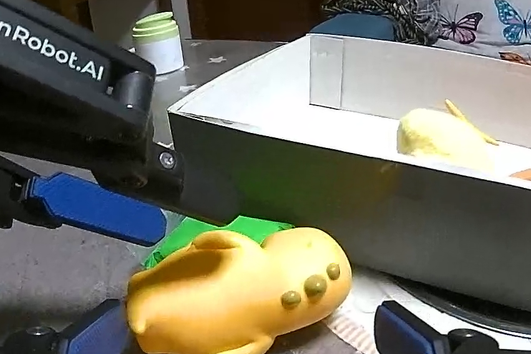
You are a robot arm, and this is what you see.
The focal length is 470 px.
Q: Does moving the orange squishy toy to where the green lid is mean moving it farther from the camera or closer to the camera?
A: Farther
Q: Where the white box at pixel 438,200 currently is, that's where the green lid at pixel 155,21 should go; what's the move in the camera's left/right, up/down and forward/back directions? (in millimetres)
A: Right by 204mm, down by 227mm and back by 375mm
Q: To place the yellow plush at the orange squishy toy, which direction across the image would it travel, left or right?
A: Left
